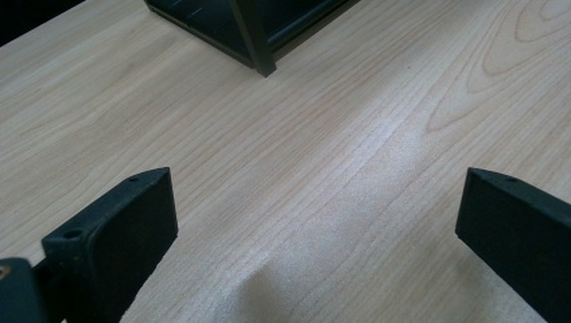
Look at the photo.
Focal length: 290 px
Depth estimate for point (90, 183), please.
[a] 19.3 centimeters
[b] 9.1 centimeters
a
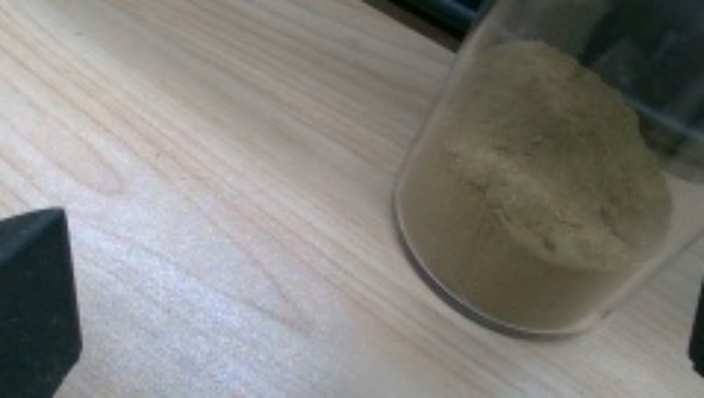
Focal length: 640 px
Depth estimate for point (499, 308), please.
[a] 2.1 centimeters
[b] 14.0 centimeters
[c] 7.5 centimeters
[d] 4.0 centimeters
b
